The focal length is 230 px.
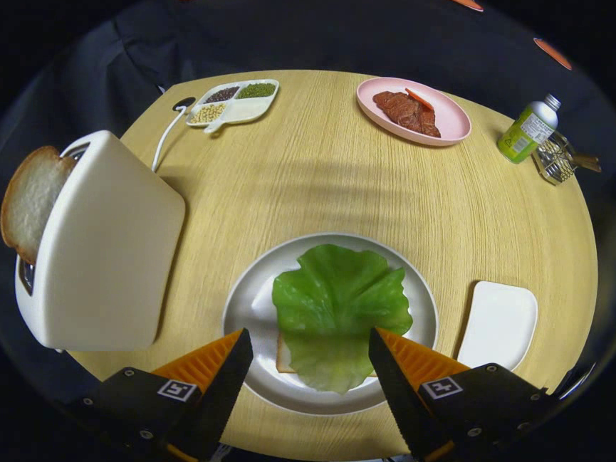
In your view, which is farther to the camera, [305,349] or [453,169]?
[453,169]

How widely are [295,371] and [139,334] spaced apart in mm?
171

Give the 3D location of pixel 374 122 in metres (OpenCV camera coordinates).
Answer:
(0.109, -0.206, 0.336)

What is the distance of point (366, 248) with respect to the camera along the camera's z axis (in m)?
0.227

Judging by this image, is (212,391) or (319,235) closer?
(212,391)

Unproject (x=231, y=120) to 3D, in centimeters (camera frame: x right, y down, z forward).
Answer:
(-12.4, -20.8, 32.8)

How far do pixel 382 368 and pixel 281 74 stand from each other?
0.619m

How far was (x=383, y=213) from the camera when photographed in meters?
0.269

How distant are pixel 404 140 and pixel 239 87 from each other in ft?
1.127

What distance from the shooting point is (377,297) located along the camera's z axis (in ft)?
0.650

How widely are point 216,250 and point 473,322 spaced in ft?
1.052

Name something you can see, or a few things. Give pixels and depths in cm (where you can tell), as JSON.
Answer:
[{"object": "green bottle", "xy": [527, 132]}, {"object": "round wooden table", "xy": [319, 174], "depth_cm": 29.6}, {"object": "small white tray", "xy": [500, 322], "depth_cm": 19.6}, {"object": "small wire rack", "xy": [555, 160]}, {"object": "white toaster", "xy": [105, 253]}, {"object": "green lettuce leaf", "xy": [337, 308], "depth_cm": 19.7}]

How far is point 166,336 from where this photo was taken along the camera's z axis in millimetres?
217

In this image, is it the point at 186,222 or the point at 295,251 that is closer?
the point at 295,251

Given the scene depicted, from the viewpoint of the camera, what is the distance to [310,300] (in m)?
0.202

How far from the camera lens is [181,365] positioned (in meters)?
0.086

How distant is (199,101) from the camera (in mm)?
367

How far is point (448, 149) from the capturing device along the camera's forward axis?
1.017ft
